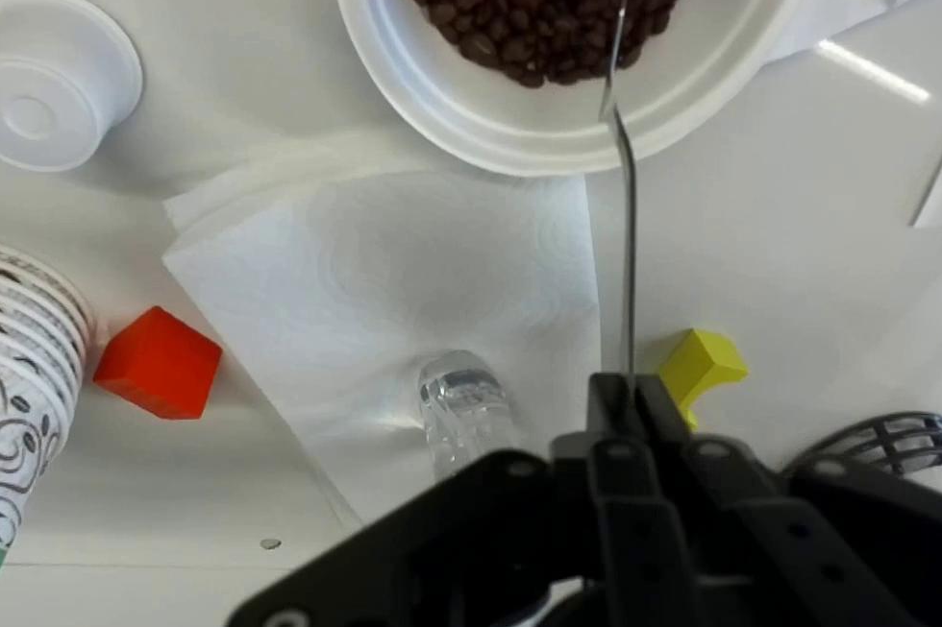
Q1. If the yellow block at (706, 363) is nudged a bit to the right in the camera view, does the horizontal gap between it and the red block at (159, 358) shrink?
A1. No

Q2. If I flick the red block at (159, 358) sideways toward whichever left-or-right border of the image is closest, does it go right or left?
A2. Left

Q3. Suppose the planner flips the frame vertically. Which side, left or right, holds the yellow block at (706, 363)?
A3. Right

